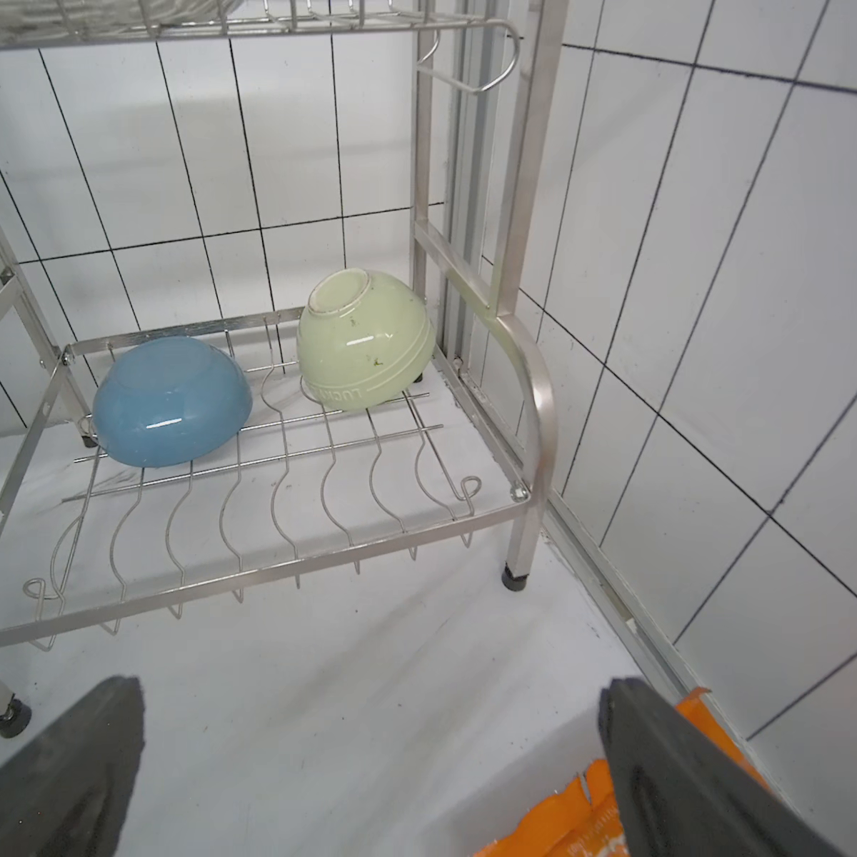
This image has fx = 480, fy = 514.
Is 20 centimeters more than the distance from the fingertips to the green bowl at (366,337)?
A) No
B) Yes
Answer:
A
